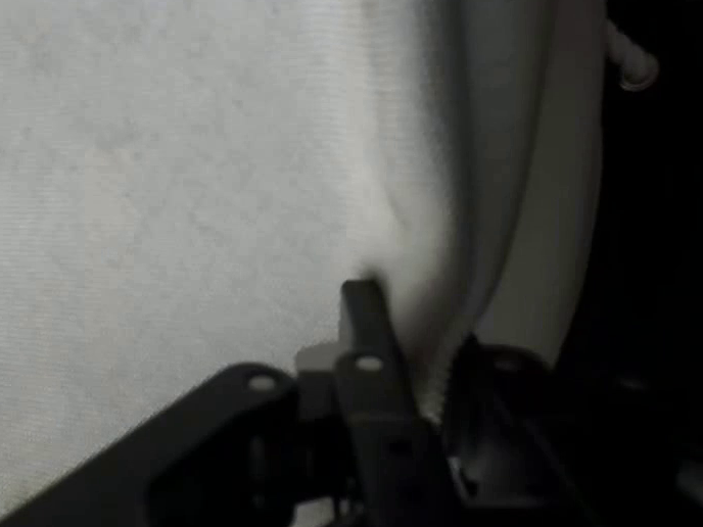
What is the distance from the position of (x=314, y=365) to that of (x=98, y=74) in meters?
0.107

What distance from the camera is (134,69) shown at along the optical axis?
18.9 centimetres

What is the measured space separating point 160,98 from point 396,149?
0.067 metres

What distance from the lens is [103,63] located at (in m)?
0.191

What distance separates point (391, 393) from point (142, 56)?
0.117 meters

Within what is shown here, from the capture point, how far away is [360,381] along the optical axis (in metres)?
0.125

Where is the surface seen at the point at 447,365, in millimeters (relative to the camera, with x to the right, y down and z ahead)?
(18, 19, 145)

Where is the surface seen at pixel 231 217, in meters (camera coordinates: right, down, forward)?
(-0.030, -0.012, 0.187)

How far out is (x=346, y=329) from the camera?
0.494 ft

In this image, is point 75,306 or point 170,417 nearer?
point 170,417

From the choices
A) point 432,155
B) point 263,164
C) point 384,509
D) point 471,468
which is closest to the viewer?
point 384,509

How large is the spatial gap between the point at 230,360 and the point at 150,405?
26 mm

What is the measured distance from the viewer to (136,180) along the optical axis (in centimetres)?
19.2

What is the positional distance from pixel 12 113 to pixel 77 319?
0.196ft

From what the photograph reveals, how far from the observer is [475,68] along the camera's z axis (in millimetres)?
164

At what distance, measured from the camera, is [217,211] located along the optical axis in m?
0.188

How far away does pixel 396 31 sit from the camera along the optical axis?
0.516 feet

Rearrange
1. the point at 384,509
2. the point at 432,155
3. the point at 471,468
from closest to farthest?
the point at 384,509
the point at 471,468
the point at 432,155

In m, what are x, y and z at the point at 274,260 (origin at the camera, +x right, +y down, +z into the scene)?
(-0.019, -0.001, 0.185)

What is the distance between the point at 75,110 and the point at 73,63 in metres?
0.013

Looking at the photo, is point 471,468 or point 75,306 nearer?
point 471,468

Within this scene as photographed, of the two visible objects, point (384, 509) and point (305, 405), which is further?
point (305, 405)

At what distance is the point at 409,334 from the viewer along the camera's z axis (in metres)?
0.164
